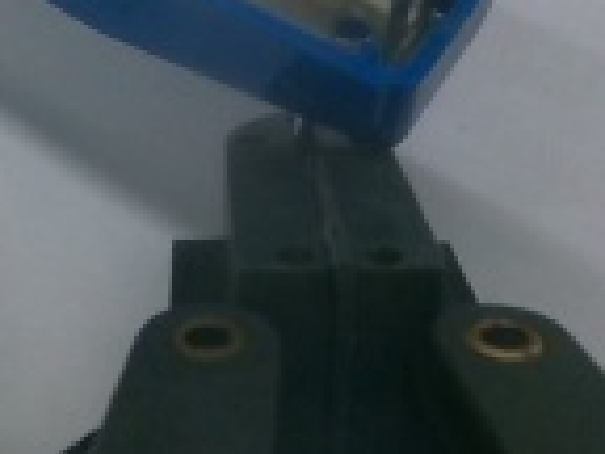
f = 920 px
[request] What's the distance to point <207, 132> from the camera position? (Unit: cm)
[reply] The depth is 12.3 cm.
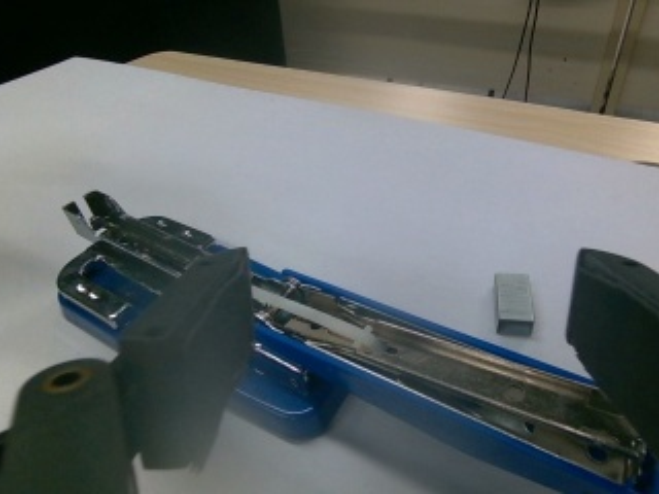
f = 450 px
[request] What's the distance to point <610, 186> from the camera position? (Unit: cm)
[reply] The depth is 21.3 cm.
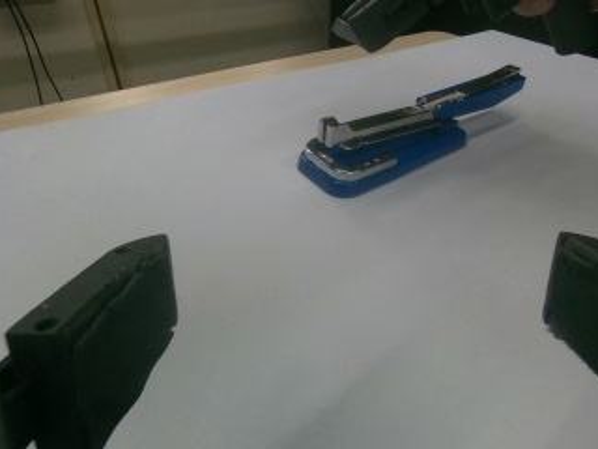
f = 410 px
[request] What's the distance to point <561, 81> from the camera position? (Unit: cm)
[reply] The depth is 42.8 cm.
